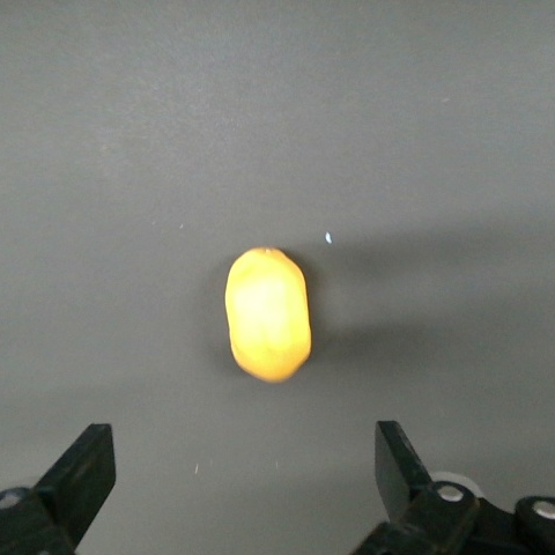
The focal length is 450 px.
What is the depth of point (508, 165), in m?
0.314
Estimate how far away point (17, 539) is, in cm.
8.7
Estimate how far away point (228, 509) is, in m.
0.380
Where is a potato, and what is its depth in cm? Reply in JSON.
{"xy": [267, 313], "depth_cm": 28.2}
